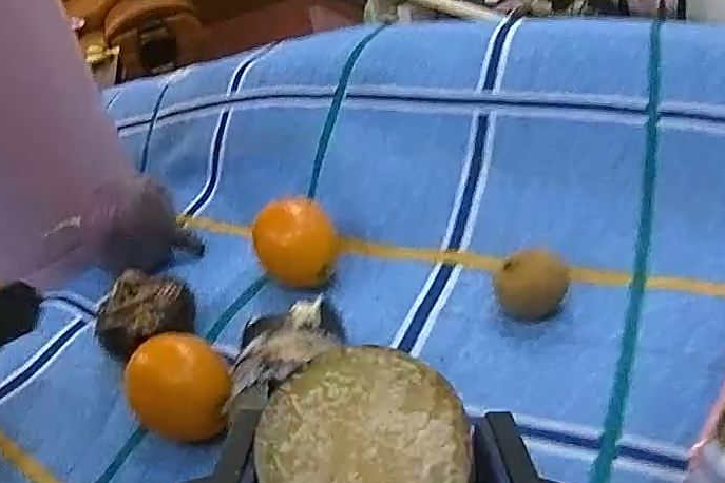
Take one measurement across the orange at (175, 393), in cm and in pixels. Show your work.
Actual size ≈ 3.6 cm
Edge pixels: (170, 439), (182, 333)
Size in the image = sqrt((182 - 170)^2 + (439 - 333)^2) = 107 px
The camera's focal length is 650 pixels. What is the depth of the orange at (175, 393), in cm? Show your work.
Distance from the camera = focal length * actual size / size in the image = 650 * 3.6 / 107 = 21.9 cm
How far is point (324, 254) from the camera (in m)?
0.27
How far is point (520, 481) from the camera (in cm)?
9.4
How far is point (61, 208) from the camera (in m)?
0.32
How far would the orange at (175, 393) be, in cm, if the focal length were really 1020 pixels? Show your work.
Distance from the camera = focal length * actual size / size in the image = 1020 * 3.6 / 107 = 34.3 cm
